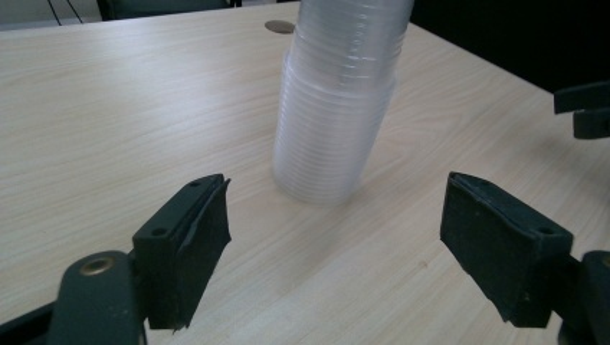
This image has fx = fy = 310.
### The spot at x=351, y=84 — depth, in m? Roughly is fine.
Estimated at 0.17m.

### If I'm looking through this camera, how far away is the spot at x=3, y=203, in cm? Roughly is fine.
About 20cm from the camera.

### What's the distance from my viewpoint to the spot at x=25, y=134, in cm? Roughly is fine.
Its depth is about 24cm.

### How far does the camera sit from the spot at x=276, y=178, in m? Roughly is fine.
0.24m from the camera.

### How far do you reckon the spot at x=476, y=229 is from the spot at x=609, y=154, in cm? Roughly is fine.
Somewhere around 41cm.

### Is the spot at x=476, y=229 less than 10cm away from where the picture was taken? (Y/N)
Y

